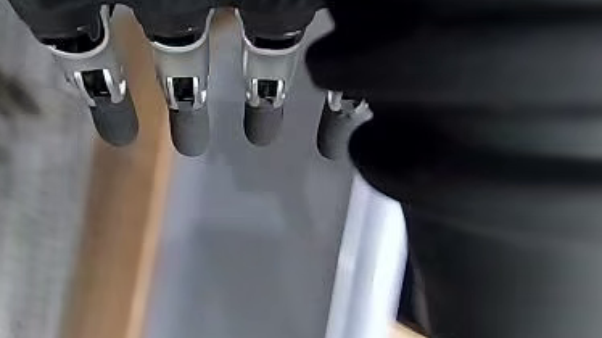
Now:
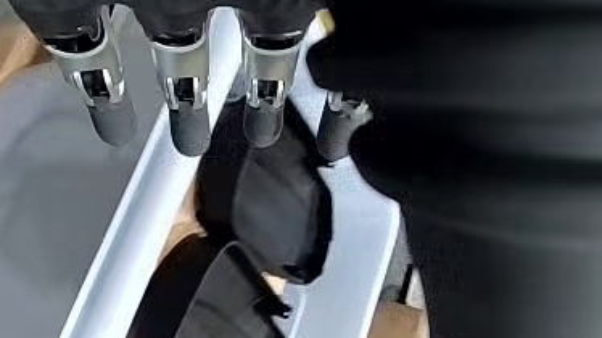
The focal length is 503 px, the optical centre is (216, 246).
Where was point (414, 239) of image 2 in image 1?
on the gripper
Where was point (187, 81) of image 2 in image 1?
on the gripper
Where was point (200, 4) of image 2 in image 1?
on the gripper
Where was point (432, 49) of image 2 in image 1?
on the gripper
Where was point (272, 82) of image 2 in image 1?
on the gripper
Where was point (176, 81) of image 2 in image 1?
on the gripper
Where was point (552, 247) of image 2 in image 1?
on the gripper
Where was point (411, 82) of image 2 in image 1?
on the gripper
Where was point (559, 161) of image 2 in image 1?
on the gripper
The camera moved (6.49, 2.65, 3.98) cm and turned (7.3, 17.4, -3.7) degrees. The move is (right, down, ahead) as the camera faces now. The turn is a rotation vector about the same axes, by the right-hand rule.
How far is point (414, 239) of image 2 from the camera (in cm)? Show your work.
In image 1: it moves with the camera, so can't triangulate
Depth ≈ 7.0 cm
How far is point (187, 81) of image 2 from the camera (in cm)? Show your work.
In image 1: it moves with the camera, so can't triangulate
Depth ≈ 15.3 cm
